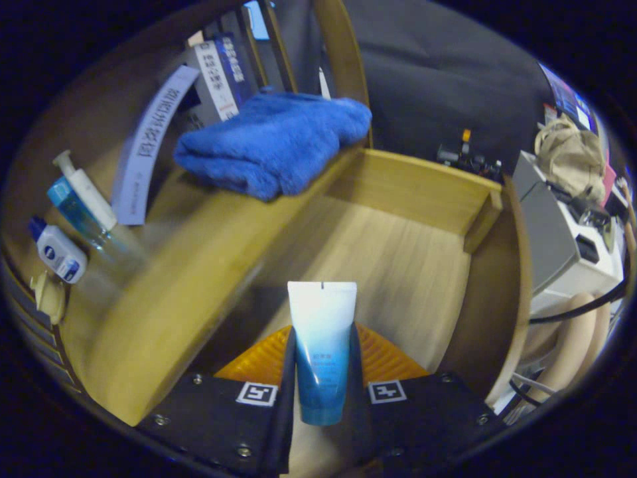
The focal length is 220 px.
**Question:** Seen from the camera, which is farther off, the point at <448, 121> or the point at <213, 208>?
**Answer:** the point at <448, 121>

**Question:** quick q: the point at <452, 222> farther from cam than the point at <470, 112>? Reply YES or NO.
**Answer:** NO

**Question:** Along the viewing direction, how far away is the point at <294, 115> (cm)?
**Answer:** 17.8cm

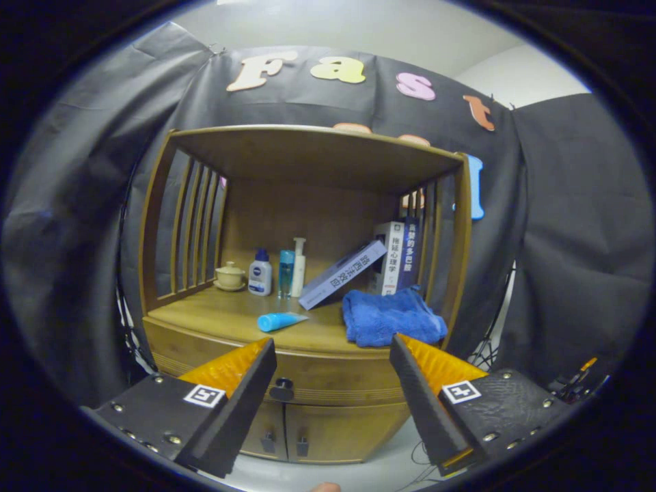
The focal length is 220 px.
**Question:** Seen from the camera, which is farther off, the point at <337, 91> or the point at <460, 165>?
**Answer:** the point at <337, 91>

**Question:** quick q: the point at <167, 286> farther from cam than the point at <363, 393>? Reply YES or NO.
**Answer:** YES

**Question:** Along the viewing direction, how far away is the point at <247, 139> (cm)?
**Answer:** 35.1cm

